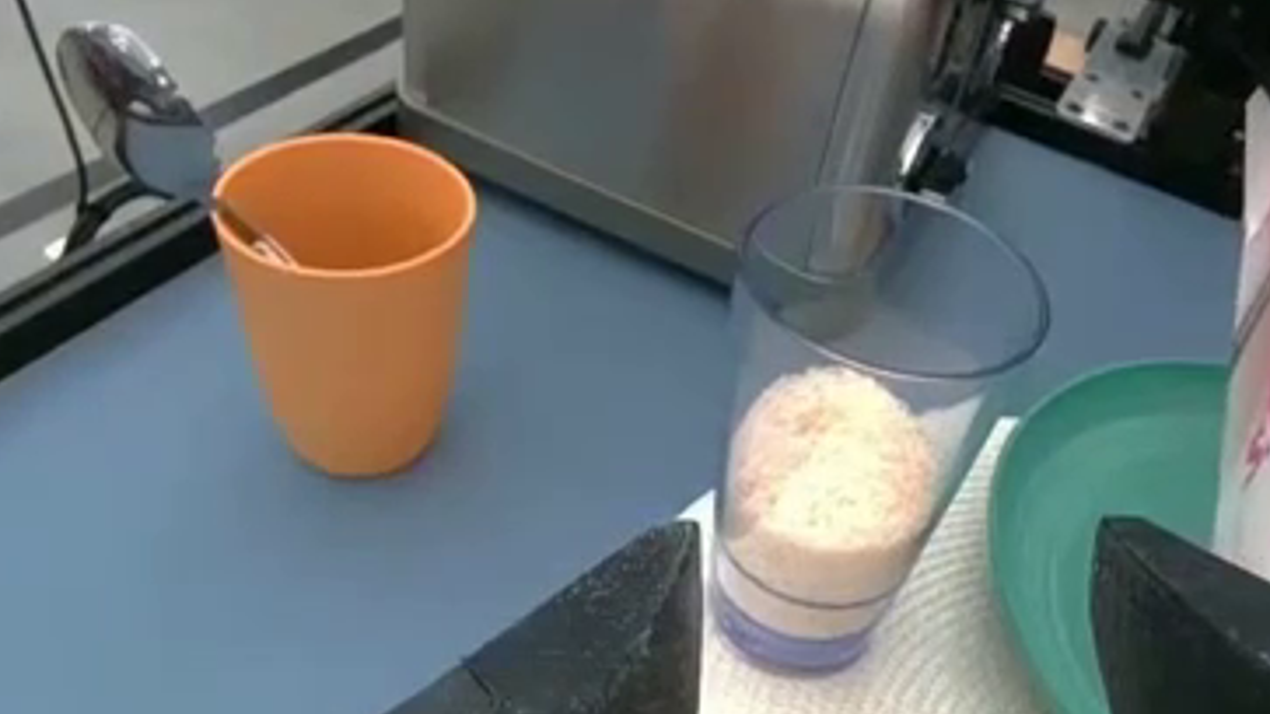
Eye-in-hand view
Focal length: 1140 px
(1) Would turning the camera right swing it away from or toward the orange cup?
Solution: away from
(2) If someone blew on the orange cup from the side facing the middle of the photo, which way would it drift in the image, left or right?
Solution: left
